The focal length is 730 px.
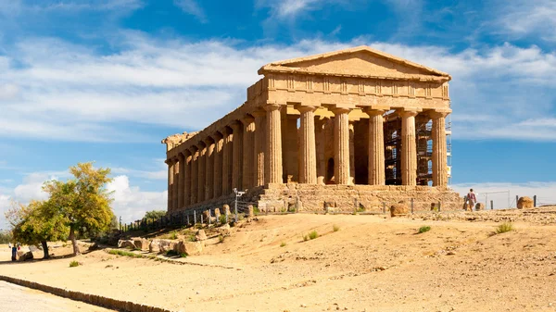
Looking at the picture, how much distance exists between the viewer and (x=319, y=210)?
39.7 meters

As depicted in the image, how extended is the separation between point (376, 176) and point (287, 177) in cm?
745

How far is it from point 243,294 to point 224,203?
97.1ft

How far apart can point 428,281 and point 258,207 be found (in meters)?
24.1

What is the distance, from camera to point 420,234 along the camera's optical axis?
942 inches

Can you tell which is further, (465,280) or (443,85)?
(443,85)

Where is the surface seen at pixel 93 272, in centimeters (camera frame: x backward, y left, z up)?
(-3136, 794, -501)

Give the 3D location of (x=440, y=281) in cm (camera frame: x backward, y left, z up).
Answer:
(-1698, -378, -293)

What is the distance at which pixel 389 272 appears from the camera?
19453 millimetres

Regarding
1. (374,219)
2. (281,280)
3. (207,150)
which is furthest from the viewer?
(207,150)

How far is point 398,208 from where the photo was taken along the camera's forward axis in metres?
33.7

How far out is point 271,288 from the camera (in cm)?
1952

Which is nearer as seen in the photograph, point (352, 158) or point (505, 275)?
point (505, 275)

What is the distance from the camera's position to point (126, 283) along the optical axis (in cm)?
2498

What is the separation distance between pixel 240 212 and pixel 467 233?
69.3ft

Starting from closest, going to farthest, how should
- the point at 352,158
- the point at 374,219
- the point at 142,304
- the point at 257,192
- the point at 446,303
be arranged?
the point at 446,303 < the point at 142,304 < the point at 374,219 < the point at 257,192 < the point at 352,158

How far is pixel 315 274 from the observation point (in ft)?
70.0

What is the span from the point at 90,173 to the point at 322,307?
3370cm

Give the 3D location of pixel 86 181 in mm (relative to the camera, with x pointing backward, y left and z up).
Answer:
(-47062, 12332, -1672)

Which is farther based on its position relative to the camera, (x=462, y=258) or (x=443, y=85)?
(x=443, y=85)

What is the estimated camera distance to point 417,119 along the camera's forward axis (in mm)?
55594

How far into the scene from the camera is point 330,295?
17453 millimetres

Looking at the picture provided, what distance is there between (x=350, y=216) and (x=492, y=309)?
20.9 m
